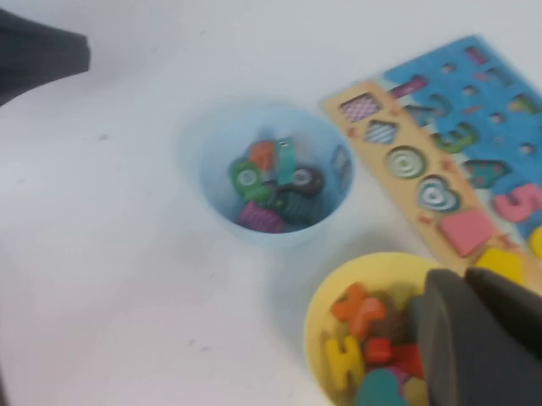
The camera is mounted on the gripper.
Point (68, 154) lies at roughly 47 cm from the camera.
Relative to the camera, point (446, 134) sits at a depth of 46 cm.
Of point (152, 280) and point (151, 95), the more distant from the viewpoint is point (151, 95).
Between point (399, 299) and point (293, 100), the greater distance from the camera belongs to point (293, 100).
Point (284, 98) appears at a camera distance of 49 cm.
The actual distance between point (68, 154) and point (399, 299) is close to 32 cm.
